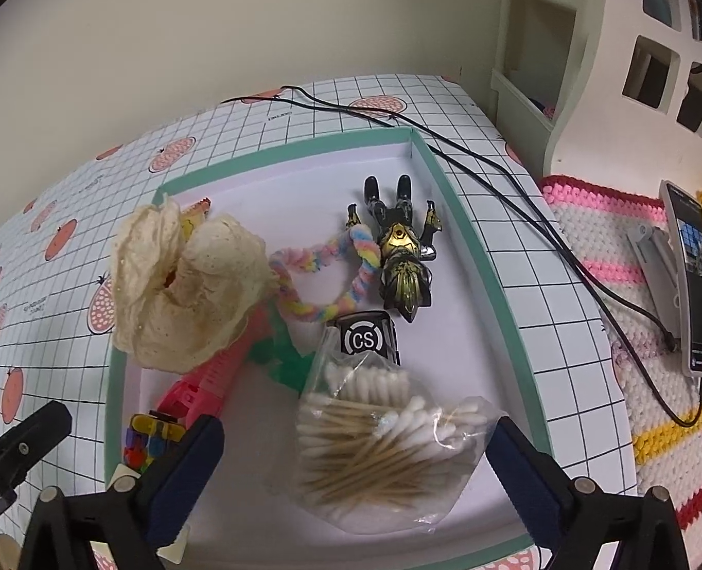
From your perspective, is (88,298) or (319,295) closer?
(319,295)

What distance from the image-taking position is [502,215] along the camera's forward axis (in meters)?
0.22

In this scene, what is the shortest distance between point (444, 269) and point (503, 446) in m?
0.13

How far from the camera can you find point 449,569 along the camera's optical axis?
8.7 centimetres

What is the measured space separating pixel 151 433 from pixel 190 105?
51.5 cm

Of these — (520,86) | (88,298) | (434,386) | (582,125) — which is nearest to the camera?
(434,386)

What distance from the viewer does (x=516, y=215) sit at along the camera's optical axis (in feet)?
0.73

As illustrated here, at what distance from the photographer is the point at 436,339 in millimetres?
171

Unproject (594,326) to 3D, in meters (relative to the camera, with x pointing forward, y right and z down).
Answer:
(0.166, 0.165, 0.022)

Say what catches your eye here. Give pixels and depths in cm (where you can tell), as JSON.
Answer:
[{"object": "teal-rimmed white tray", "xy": [495, 291], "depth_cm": 15.8}, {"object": "stand", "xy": [660, 281]}, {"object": "colourful block toy", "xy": [148, 438], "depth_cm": 12.1}, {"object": "rainbow rope", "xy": [326, 281]}, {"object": "pink comb", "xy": [212, 379], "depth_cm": 14.7}, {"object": "cream lace cloth", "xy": [181, 291]}]

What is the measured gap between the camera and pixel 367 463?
0.10 m

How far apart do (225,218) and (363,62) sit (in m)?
0.41

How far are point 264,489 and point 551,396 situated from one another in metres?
0.17

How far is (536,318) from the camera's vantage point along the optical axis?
17.4 cm

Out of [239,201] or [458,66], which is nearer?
[239,201]

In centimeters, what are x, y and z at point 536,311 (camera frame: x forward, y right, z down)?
(17.7, 11.8, 1.4)

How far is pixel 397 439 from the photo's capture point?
100 mm

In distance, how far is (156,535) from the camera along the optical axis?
0.05m
